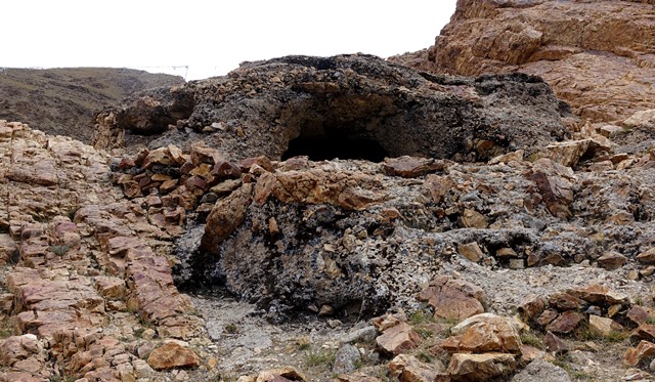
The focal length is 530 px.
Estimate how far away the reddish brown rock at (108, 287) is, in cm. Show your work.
Endpoints: (95, 287), (125, 287)
Real size ~ 36.6 cm
Apparent size = 125 - 95 = 30 px
Depth = focal length * real size / apparent size = 530 * 36.6 / 30 = 646.6 cm
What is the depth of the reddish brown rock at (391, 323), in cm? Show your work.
Endpoints: (375, 327), (404, 315)
Real size ~ 30.0 cm
Apparent size = sqrt((404 - 375)**2 + (327 - 315)**2) = 31 px
Depth = focal length * real size / apparent size = 530 * 30.0 / 31 = 512.9 cm
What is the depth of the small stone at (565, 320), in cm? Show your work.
Endpoints: (553, 333), (577, 311)
Real size ~ 28.1 cm
Apparent size = sqrt((577 - 553)**2 + (333 - 311)**2) = 33 px
Depth = focal length * real size / apparent size = 530 * 28.1 / 33 = 451.3 cm
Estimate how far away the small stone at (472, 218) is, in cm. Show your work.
Endpoints: (460, 217), (487, 220)
Real size ~ 35.3 cm
Apparent size = sqrt((487 - 460)**2 + (220 - 217)**2) = 27 px
Depth = focal length * real size / apparent size = 530 * 35.3 / 27 = 692.9 cm
